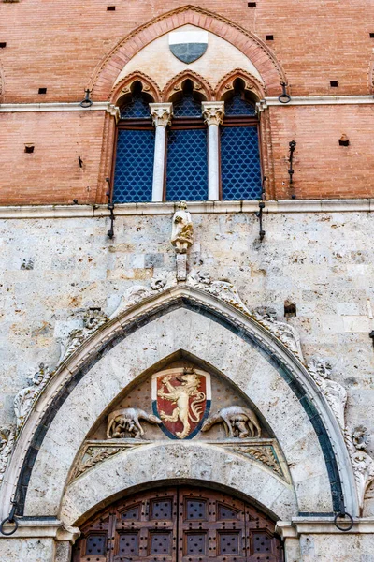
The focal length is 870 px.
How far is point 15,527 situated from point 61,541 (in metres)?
0.48

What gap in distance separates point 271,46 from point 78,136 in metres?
3.23

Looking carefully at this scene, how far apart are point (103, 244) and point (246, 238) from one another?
1737 mm

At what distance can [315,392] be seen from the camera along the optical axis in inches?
364

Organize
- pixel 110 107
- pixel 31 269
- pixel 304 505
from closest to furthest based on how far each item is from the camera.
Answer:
pixel 304 505 → pixel 31 269 → pixel 110 107

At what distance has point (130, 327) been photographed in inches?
388

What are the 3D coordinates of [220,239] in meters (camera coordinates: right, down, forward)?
(0.40, -0.50, 10.56)

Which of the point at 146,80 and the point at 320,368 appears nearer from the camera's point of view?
the point at 320,368

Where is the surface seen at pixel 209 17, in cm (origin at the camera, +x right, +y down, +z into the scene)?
(35, -401, 1330)

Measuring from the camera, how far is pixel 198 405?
9.70 metres

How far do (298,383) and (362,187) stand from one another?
324 cm

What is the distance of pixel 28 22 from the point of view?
13.4 metres

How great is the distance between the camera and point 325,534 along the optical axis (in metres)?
8.47

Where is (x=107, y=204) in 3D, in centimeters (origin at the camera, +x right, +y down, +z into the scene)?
(-99, -94, 1080)

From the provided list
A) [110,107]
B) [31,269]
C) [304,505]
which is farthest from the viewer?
[110,107]

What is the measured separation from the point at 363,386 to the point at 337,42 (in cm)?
584

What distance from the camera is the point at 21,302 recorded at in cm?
1022

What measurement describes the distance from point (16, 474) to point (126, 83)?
6193 mm

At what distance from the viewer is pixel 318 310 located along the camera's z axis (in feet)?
32.8

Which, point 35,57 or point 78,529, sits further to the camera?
point 35,57

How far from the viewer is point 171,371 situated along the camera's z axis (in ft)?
32.6

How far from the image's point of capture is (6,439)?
9.20 metres

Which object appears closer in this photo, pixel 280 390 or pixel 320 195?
pixel 280 390
